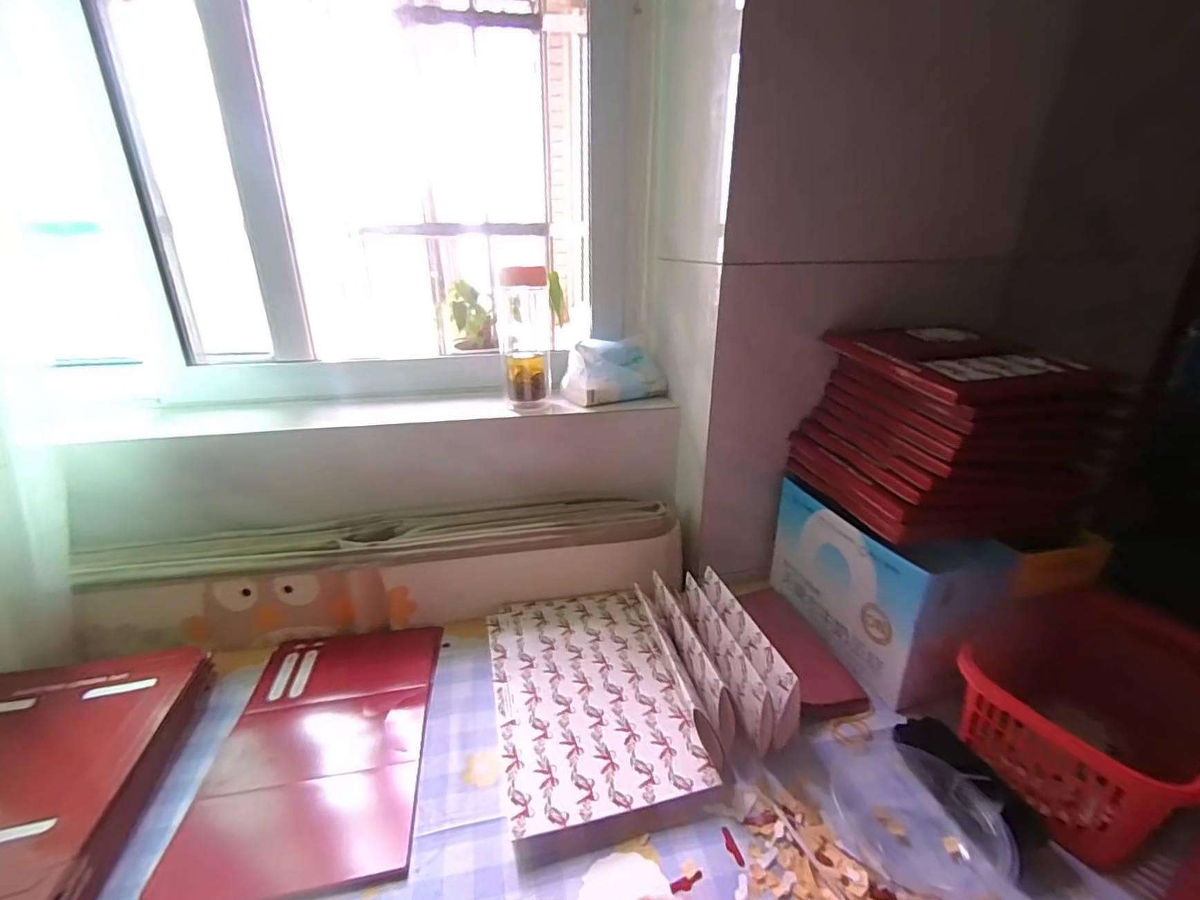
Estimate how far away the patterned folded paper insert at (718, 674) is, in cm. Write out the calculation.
Edges: (690, 575), (762, 754)
Real size: about 19.6 cm
Size in the image = sqrt((762 - 690)^2 + (754 - 575)^2) = 193 px
Focal length: about 520 px
Depth = focal length * real size / size in the image = 520 * 19.6 / 193 = 52.8 cm
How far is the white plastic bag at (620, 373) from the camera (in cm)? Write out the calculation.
Edges: (559, 390), (664, 375)
Real size: about 15.0 cm
Size in the image = sqrt((664 - 559)^2 + (390 - 375)^2) = 106 px
Depth = focal length * real size / size in the image = 520 * 15.0 / 106 = 73.6 cm
